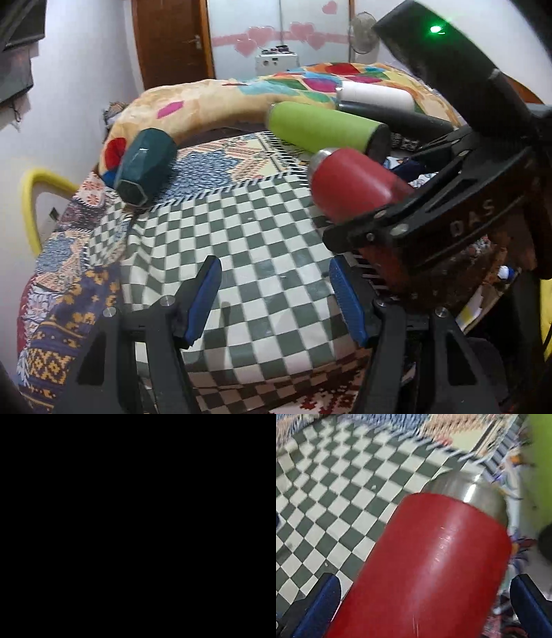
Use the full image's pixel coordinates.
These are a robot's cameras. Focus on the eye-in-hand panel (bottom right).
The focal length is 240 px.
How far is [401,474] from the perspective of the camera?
17.9 cm

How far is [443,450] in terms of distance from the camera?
0.598 ft

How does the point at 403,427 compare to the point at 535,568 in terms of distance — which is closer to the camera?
the point at 535,568

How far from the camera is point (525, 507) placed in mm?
145

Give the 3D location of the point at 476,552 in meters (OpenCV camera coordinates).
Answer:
(0.022, 0.009, 0.083)

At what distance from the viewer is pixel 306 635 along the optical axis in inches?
2.91

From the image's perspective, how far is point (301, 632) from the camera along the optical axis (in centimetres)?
7.1

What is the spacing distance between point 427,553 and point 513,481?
105 millimetres

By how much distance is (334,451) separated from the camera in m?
0.21

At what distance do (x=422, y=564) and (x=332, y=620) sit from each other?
1.89 inches

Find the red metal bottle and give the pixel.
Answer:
(415, 607)

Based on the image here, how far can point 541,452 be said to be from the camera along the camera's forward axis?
0.12m

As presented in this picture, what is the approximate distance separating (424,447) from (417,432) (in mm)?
21

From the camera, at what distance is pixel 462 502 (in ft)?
0.28

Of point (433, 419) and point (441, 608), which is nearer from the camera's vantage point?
point (441, 608)

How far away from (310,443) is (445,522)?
0.20 metres

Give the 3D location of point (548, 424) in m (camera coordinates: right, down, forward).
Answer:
(0.077, -0.058, 0.113)

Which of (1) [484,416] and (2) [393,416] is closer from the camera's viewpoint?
(1) [484,416]
